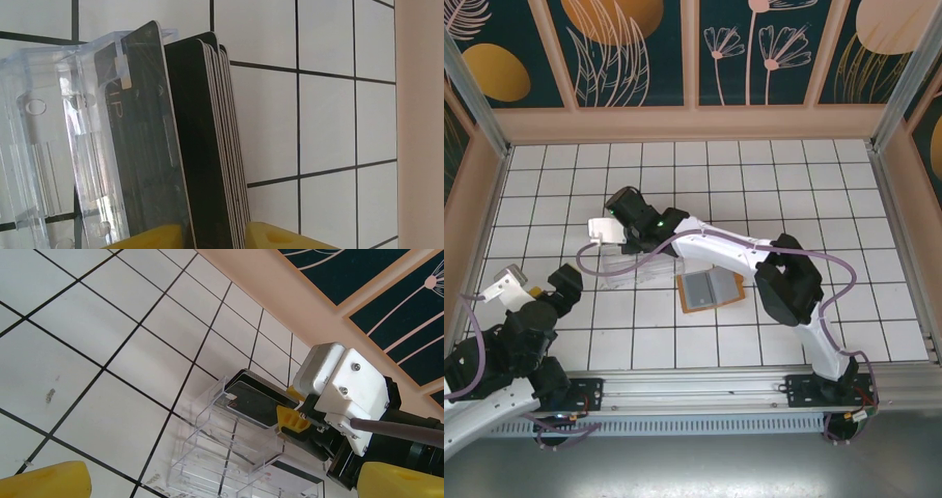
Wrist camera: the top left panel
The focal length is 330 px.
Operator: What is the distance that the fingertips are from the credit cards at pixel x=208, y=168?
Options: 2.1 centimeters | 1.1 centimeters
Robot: 2.1 centimeters
